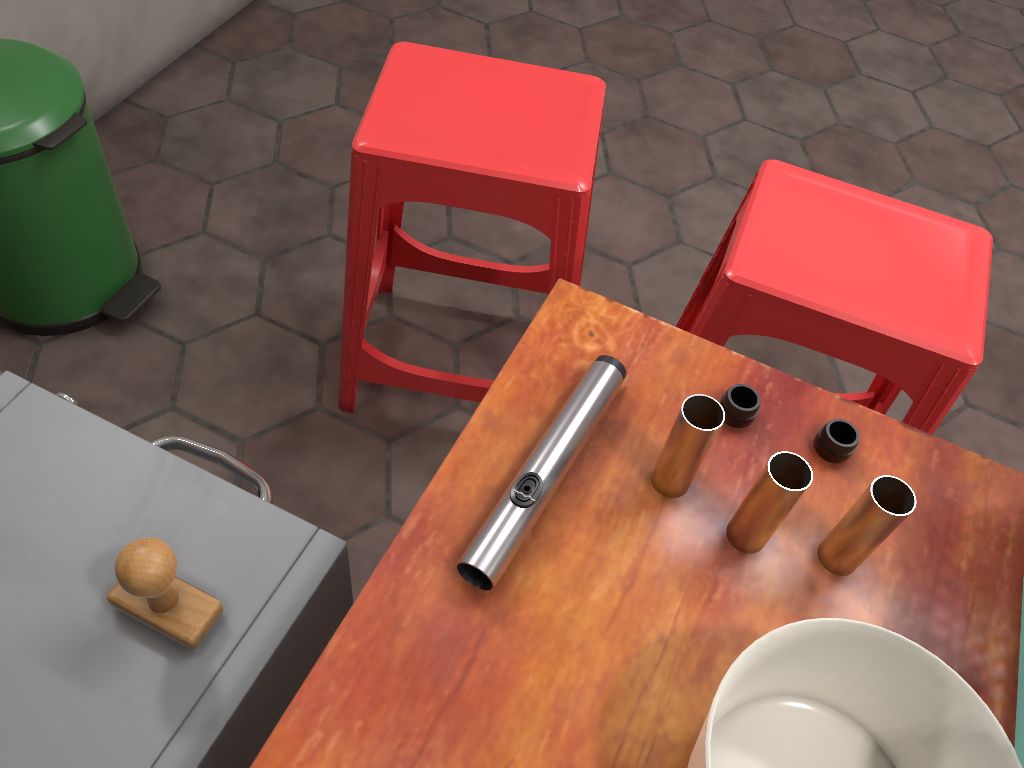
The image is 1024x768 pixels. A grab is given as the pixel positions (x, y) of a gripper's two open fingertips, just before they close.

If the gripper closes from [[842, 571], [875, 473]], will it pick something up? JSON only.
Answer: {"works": true}

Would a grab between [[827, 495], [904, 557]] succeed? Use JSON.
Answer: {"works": true}

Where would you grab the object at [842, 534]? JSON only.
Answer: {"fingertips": [[831, 494], [904, 554]]}

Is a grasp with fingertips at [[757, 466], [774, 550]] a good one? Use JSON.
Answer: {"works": true}

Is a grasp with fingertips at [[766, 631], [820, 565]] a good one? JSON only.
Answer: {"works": false, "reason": "misses"}

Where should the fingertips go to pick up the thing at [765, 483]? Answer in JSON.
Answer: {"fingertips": [[737, 478], [780, 541]]}

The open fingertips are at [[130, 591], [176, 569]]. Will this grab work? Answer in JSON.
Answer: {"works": false, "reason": "too_narrow"}

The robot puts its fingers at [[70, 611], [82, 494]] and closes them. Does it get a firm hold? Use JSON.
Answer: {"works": false, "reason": "misses"}

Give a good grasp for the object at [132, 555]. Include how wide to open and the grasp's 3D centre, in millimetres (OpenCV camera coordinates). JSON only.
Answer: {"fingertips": [[106, 605], [198, 556]], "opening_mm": 53, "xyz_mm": [-202, 111, 502]}

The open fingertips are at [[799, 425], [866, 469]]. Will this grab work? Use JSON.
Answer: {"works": true}

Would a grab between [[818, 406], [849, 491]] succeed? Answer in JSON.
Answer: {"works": true}

